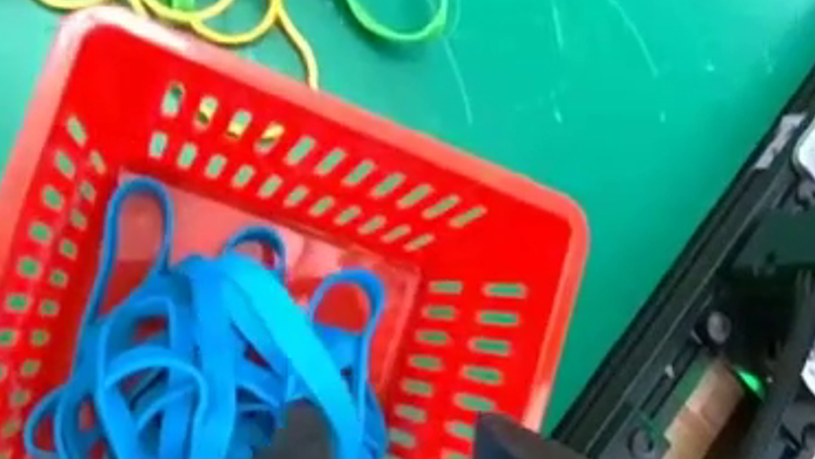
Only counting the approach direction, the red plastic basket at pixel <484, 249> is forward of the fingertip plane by 67mm.
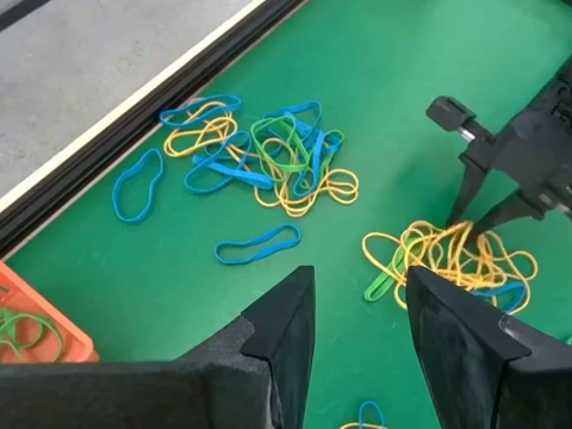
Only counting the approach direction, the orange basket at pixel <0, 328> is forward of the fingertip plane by 142mm.
